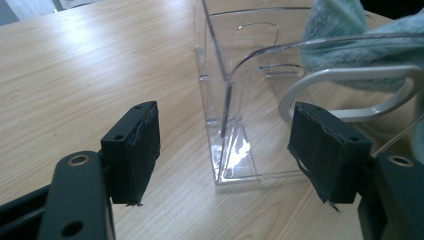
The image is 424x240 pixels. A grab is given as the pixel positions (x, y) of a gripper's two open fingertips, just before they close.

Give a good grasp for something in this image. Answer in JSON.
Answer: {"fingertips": [[210, 183], [231, 121]]}

